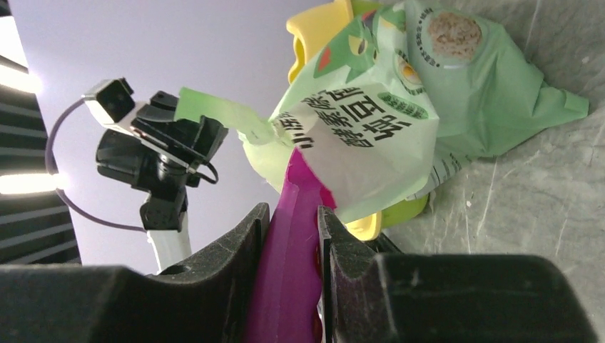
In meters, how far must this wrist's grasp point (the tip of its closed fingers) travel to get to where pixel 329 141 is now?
0.061

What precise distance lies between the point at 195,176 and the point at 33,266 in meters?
0.484

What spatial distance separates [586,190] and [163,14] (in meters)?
0.979

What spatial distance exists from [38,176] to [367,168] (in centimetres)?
292.9

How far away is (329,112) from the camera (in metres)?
0.207

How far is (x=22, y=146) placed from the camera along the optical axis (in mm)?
2177

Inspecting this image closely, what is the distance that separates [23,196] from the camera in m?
2.185

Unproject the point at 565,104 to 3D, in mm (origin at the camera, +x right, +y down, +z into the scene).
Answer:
(153, -39, 182)

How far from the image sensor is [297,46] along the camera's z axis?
20.94 inches

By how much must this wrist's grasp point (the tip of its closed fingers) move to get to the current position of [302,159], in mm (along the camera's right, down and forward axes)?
(2, -25, 33)

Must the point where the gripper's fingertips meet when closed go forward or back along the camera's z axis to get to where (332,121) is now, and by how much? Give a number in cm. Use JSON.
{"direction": "forward", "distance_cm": 5.4}

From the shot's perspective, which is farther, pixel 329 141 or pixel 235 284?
pixel 329 141

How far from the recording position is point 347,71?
287 millimetres

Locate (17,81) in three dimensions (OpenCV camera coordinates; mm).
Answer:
(-2037, -617, 2148)

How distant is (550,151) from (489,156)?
0.066 meters

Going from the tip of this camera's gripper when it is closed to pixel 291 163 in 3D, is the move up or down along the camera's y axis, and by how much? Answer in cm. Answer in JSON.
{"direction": "up", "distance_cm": 2.3}

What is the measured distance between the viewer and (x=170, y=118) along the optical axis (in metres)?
0.376

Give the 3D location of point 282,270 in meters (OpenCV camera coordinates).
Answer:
(-0.009, 0.034, 0.105)

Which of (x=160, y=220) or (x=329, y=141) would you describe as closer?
(x=329, y=141)

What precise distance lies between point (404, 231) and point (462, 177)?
0.219 meters

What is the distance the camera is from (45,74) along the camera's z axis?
0.850 m

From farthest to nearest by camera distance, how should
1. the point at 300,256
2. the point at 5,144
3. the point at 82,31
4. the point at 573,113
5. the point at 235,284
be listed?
1. the point at 5,144
2. the point at 82,31
3. the point at 573,113
4. the point at 300,256
5. the point at 235,284

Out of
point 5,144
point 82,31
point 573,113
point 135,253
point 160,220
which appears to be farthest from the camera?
point 5,144

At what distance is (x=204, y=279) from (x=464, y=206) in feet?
1.085

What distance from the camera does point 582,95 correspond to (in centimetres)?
18.7

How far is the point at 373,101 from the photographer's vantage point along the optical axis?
0.668 ft

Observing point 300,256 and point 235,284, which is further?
point 300,256
